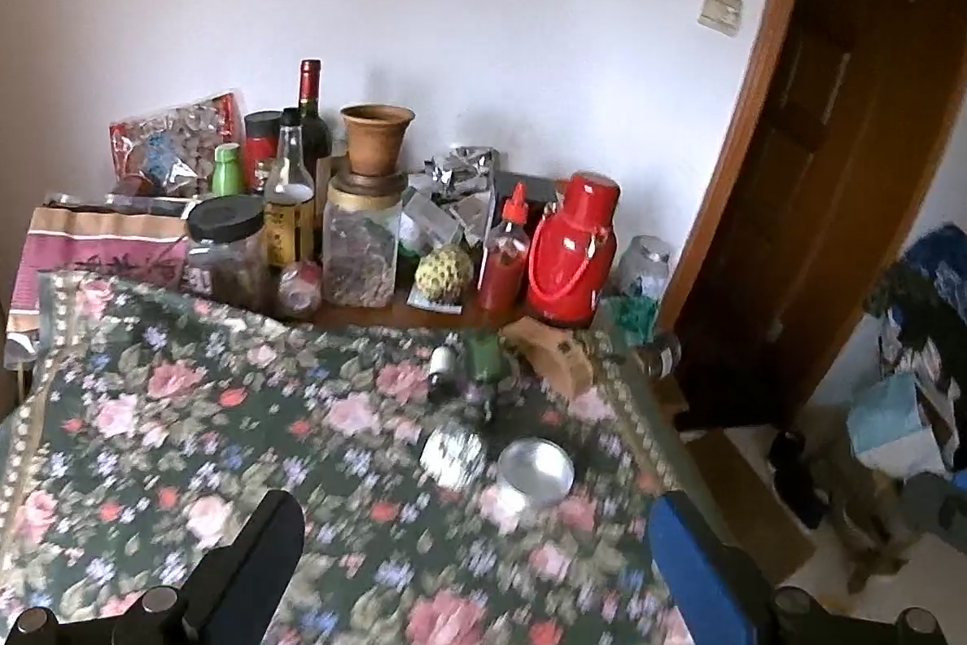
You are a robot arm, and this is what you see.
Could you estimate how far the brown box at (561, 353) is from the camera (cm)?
About 55.7 centimetres.

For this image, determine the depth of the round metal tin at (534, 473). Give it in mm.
About 466 millimetres.

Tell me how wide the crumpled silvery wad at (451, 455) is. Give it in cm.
About 5.6 centimetres.

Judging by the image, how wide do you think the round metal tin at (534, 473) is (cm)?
About 7.4 centimetres.

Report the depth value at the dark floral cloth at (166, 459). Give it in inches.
About 16.0 inches.

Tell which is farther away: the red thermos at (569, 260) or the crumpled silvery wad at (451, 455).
The red thermos.

